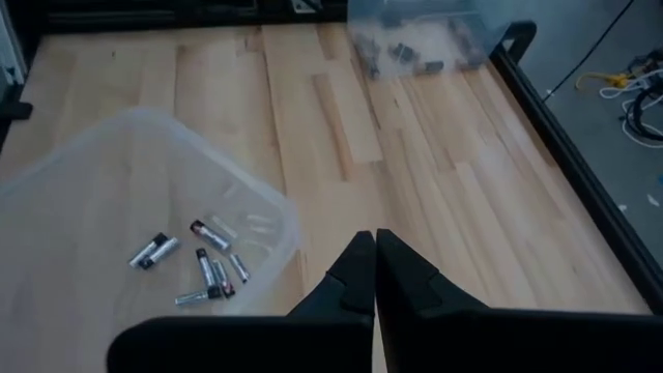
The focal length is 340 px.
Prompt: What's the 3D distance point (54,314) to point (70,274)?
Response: 3.9 centimeters.

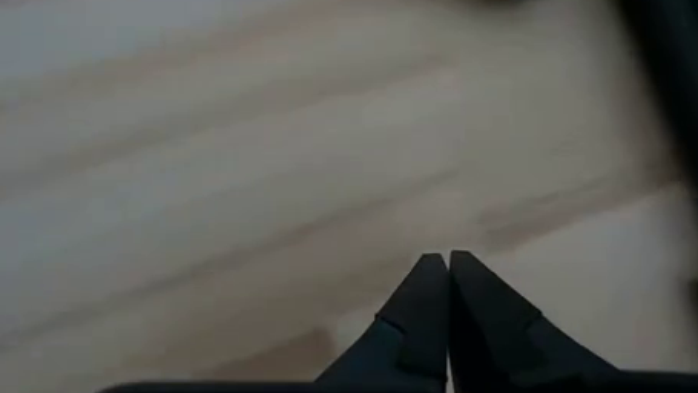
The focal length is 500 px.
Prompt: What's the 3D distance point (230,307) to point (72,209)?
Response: 5.2 centimeters.

